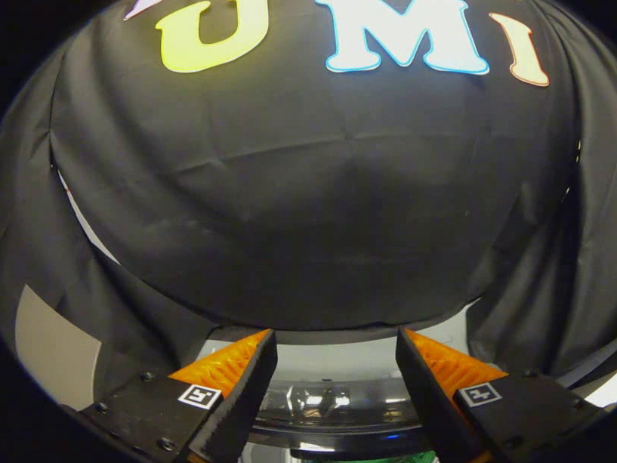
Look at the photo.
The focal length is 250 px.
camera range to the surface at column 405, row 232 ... 622 mm
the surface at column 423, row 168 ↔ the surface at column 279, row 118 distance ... 349 mm
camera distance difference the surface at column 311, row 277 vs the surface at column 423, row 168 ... 251 mm
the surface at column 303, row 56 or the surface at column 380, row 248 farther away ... the surface at column 380, row 248
